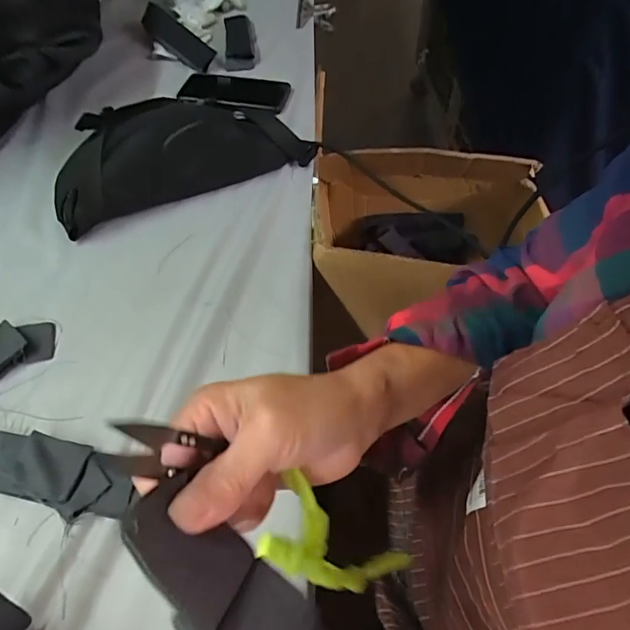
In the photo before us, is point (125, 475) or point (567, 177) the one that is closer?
point (125, 475)

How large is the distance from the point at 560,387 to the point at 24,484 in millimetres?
381

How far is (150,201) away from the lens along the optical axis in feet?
1.801

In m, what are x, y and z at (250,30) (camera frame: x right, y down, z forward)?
(-0.110, -0.486, 0.772)

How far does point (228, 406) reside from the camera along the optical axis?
0.214 m

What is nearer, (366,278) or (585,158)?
(366,278)

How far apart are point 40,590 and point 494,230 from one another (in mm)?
1051

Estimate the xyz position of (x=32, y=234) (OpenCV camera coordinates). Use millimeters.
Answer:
(-331, -95, 529)

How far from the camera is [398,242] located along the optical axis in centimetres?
102.2

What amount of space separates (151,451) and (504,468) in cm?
19.0

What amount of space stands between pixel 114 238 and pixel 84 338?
127mm

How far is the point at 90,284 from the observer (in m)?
0.483

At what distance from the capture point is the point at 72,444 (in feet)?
1.210

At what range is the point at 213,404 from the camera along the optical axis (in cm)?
21.4

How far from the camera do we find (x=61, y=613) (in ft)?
1.012

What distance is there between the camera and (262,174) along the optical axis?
58.2 cm

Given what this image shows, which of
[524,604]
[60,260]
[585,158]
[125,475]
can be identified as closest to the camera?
[524,604]

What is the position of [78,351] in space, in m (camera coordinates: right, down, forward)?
(-0.227, 0.035, 0.432)

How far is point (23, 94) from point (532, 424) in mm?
671

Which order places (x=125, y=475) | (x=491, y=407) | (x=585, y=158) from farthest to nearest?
(x=585, y=158) > (x=125, y=475) > (x=491, y=407)

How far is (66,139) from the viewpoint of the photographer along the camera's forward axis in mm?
628

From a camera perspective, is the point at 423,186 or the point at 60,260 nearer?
the point at 60,260

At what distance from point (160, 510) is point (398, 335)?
17.4 centimetres
